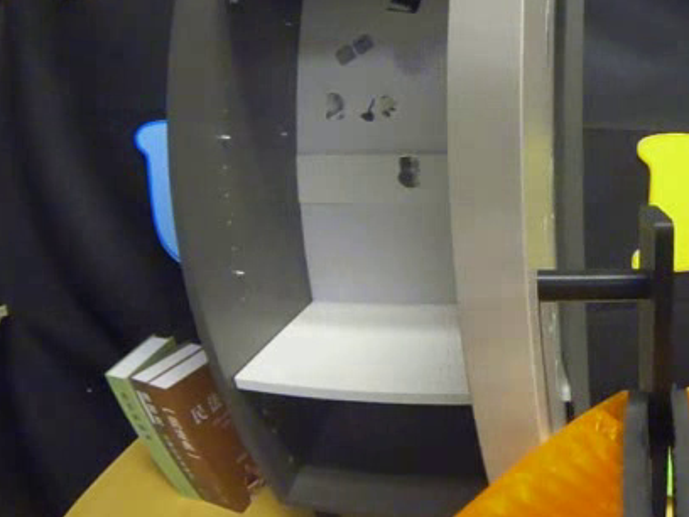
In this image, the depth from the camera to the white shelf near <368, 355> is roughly 62.8 cm.
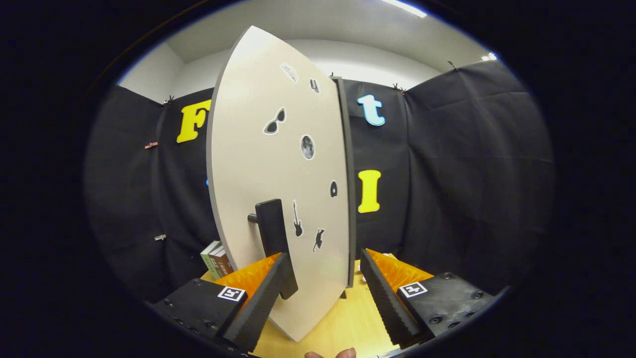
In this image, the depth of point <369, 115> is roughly 102.4 cm.
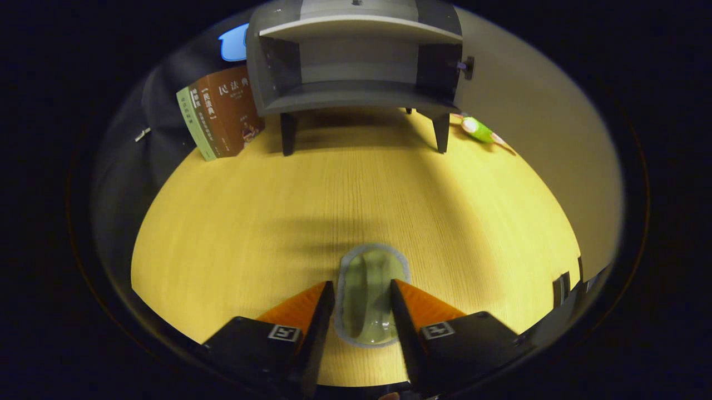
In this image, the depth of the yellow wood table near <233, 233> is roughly 22.2 cm.
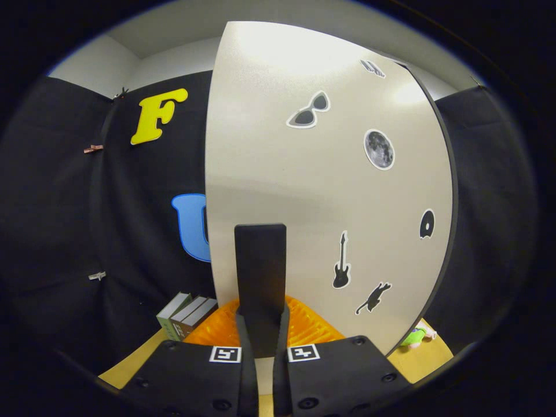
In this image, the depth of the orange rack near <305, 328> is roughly 9.4 cm.
